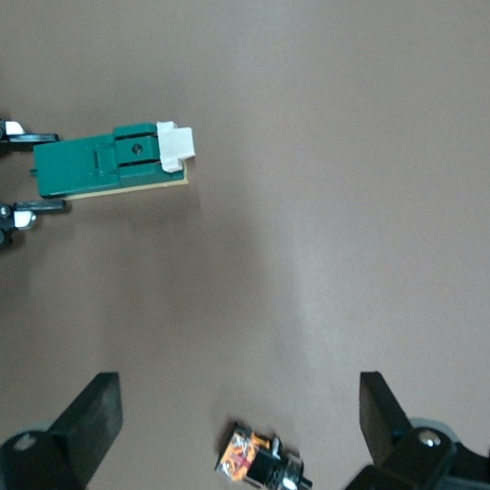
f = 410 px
How far forward until the jaws are level with the small black-and-orange push button seen at x=261, y=467? Use a full sentence.
Answer: Measured along the approach axis, the fingertips are short of the small black-and-orange push button seen at x=261, y=467 by 0.147 m.
For the gripper to line up with the small black-and-orange push button seen at x=261, y=467, what vertical move in the tool frame is needed? Use a full sentence.
Answer: In the gripper's frame, the small black-and-orange push button seen at x=261, y=467 sits relative to its pointing line, up or down, at 0.138 m down.
